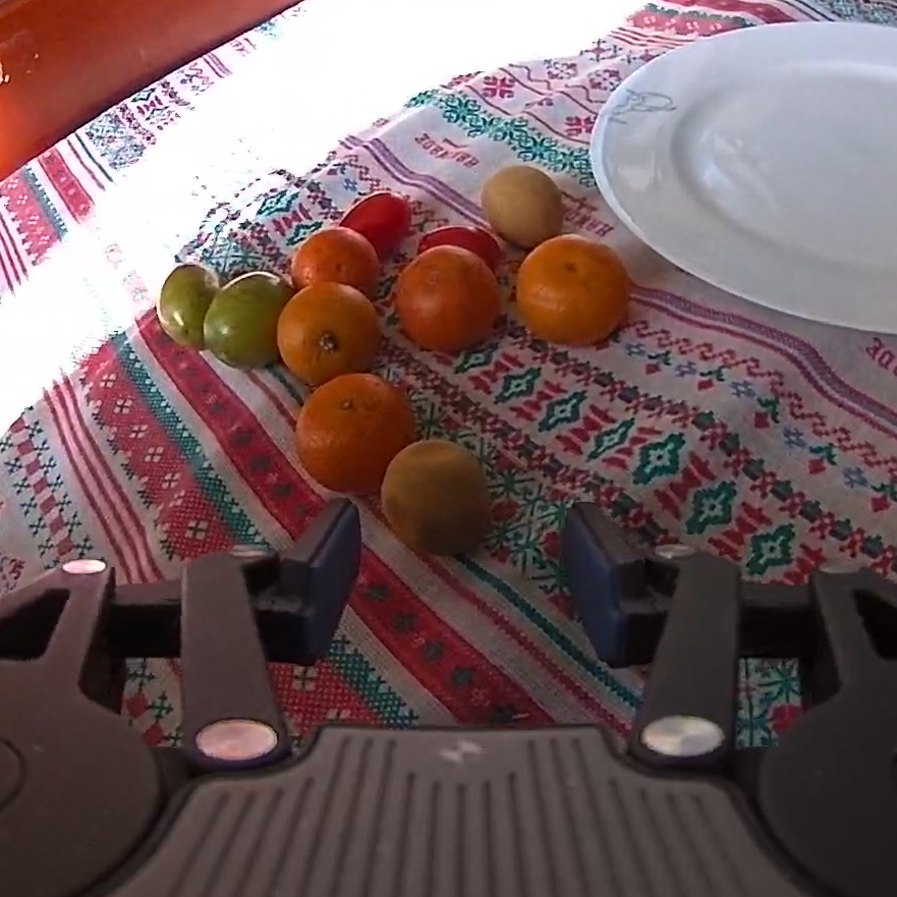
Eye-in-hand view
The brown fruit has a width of three centimetres.
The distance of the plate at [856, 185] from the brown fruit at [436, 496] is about eighteen centimetres.
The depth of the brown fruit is seventeen centimetres.
